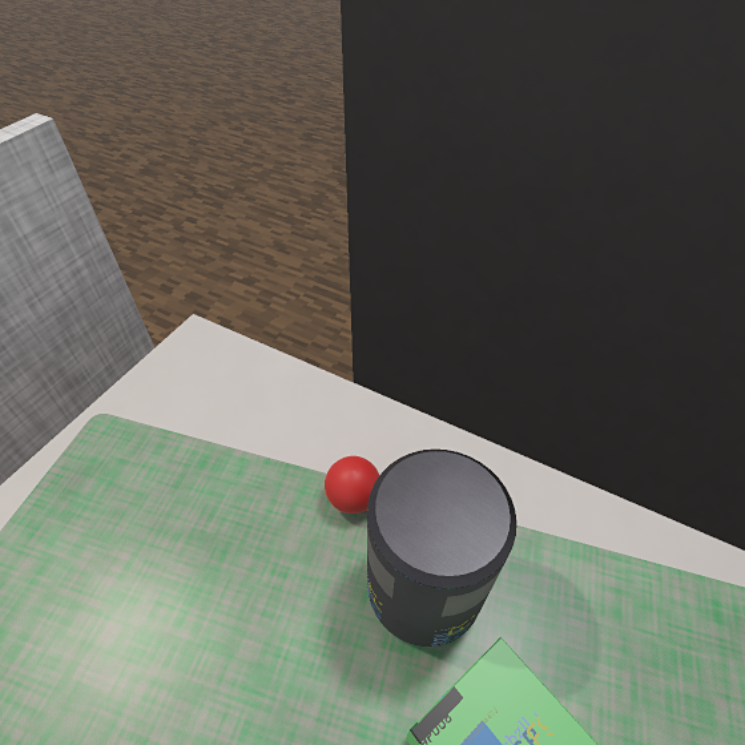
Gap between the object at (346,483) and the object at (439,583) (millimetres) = 22 millimetres
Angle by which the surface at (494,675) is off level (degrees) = 0°
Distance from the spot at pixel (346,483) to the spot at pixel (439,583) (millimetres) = 123 millimetres
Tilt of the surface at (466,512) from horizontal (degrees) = 0°
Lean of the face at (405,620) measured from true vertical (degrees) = 0°
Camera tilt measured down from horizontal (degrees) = 49°
